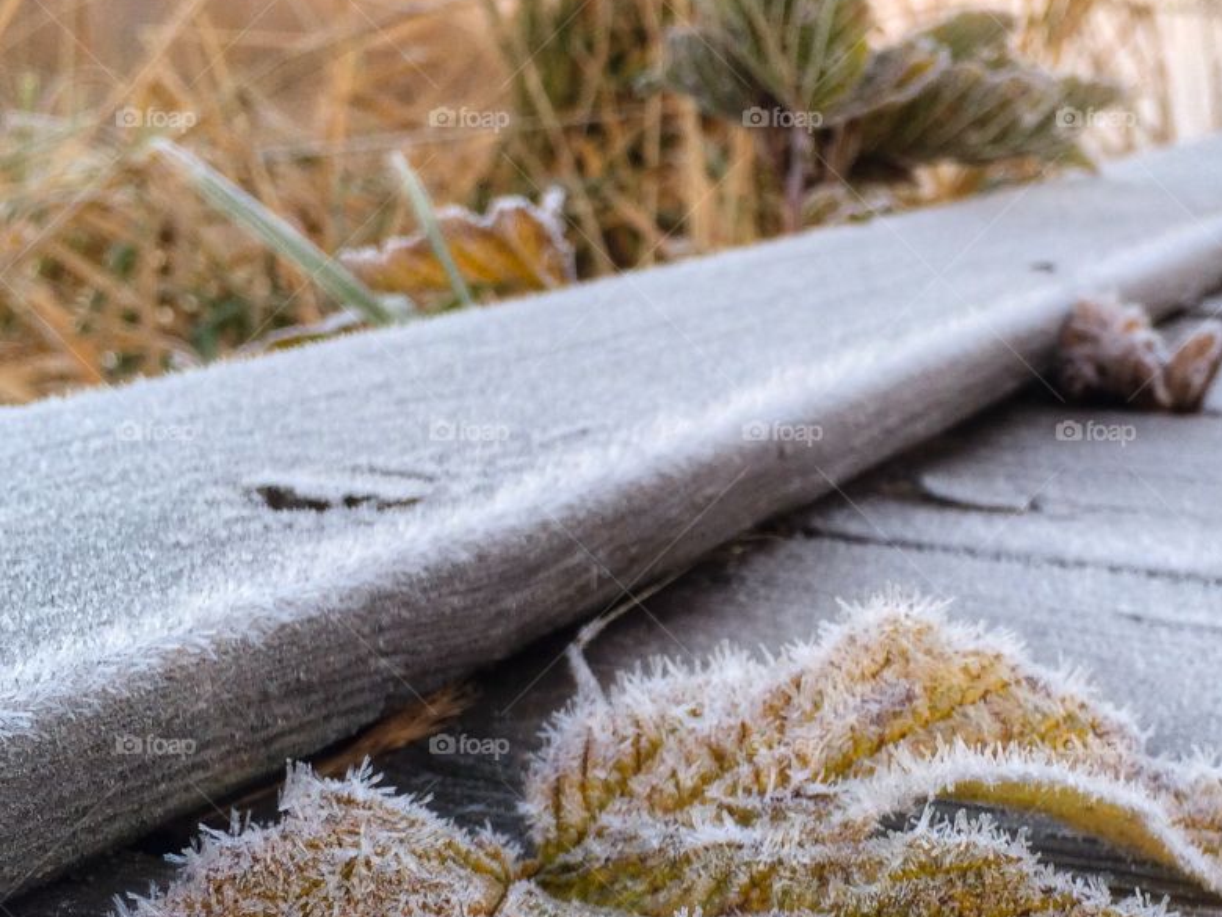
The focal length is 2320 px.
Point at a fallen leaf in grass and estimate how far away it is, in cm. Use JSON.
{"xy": [477, 251], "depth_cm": 59.7}
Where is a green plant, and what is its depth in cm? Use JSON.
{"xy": [851, 79], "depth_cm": 68.7}
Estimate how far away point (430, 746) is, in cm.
38.8
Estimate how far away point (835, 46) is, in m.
0.68
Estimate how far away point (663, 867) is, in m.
0.35
